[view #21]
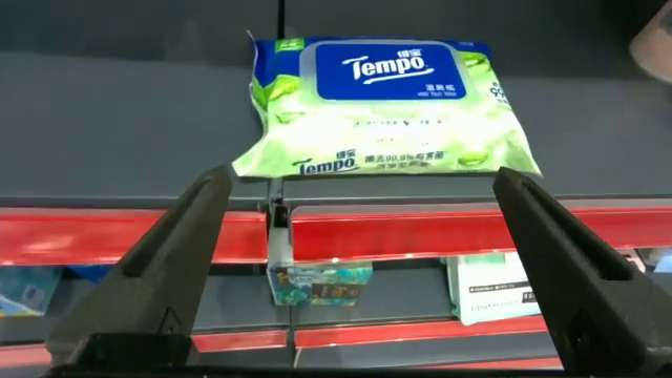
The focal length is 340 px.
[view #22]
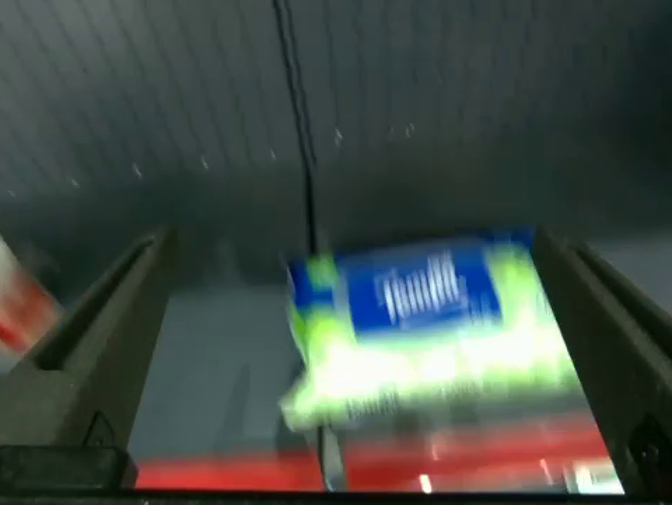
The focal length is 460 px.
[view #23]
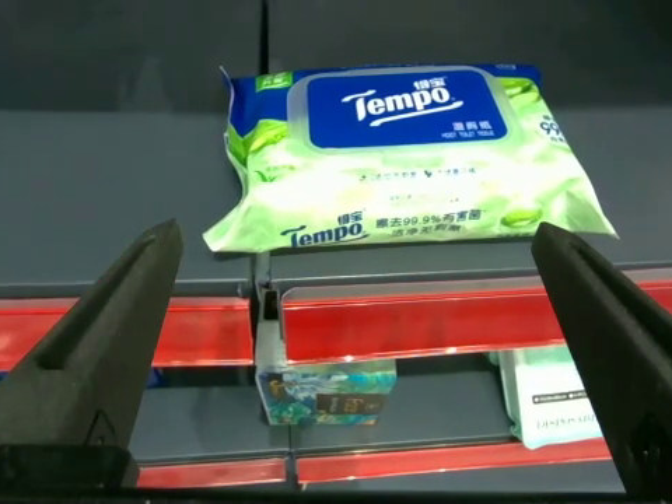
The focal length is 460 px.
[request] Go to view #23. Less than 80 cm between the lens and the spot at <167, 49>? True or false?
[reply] True
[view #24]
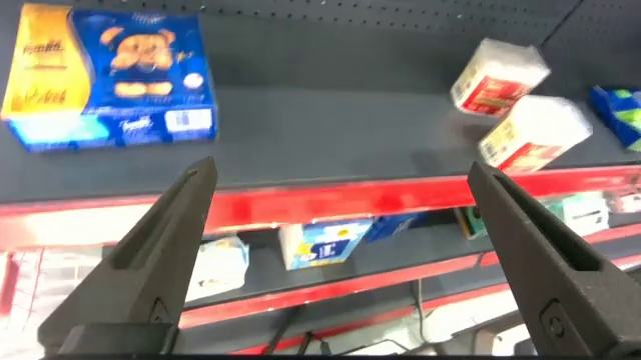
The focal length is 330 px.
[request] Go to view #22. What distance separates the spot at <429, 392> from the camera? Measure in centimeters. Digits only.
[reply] 29.3
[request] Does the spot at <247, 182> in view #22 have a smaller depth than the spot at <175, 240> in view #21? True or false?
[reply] False
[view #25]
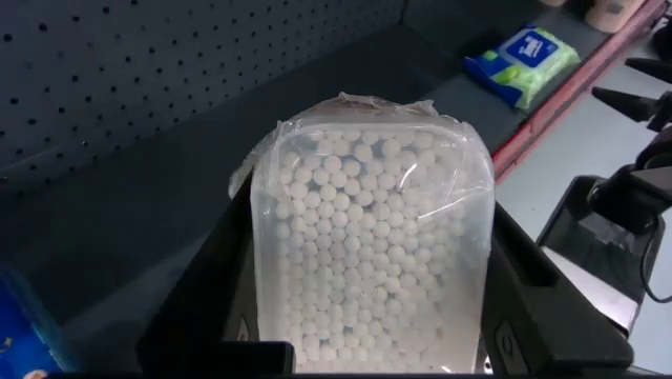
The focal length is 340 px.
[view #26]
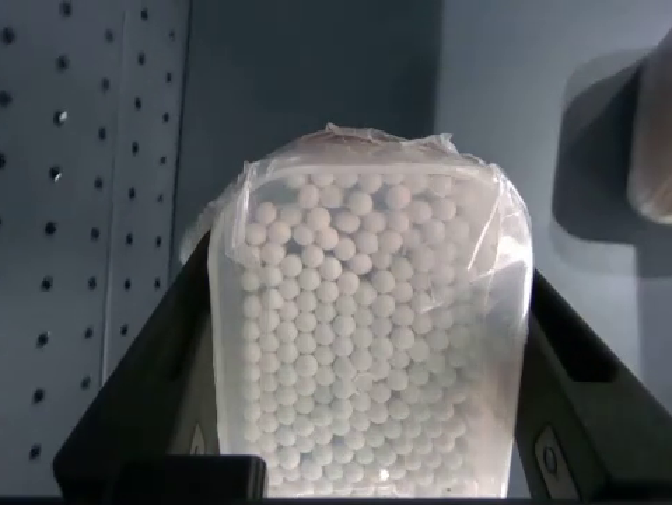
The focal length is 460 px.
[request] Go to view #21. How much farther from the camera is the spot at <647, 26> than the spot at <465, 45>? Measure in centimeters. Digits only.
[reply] 8.5
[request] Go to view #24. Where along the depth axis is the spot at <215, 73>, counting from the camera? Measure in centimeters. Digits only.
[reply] 39.4
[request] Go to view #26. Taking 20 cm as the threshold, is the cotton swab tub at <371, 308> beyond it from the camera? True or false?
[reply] False
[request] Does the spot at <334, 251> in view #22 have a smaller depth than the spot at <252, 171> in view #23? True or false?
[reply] False
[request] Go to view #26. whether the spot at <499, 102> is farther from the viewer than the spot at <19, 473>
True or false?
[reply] True
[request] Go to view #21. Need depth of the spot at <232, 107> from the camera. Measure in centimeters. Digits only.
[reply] 26.7
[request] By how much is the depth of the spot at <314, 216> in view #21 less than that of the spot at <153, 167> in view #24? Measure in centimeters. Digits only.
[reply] 7.8
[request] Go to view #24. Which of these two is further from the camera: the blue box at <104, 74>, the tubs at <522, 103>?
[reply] tubs
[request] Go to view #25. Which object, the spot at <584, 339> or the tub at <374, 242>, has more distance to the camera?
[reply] tub at <374, 242>
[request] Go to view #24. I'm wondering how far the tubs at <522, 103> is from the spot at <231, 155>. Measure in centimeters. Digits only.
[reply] 34.1
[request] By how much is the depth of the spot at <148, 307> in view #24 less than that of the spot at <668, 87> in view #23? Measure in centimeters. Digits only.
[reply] 26.6
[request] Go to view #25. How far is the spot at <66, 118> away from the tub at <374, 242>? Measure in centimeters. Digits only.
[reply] 37.2
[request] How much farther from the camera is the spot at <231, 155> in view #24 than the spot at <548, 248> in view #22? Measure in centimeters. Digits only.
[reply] 21.4
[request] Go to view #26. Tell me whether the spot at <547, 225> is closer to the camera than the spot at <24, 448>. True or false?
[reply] False
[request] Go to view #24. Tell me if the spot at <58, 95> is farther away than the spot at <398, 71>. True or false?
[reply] False
